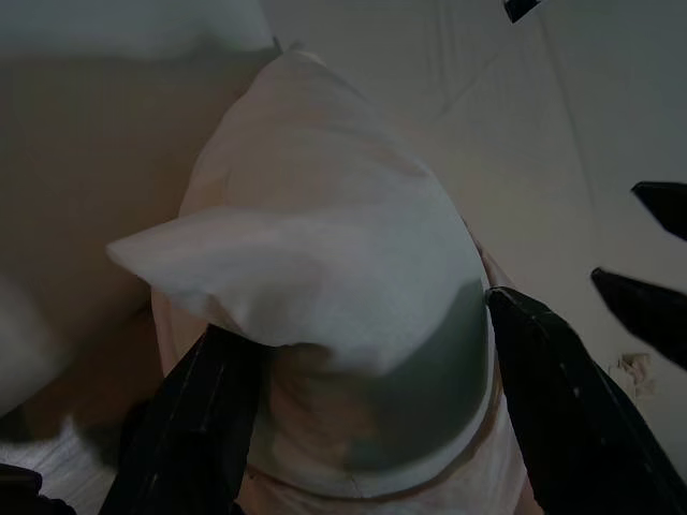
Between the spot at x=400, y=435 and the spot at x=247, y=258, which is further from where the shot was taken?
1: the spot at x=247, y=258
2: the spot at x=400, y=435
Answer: 2
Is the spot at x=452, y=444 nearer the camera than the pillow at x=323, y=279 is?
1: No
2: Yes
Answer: 1
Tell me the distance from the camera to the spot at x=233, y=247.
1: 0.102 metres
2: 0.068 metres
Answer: 2
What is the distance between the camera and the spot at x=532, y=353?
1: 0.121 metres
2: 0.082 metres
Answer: 2
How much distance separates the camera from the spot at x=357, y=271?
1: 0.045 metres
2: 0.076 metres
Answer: 2
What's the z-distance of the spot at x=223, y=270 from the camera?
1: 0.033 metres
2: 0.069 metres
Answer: 2
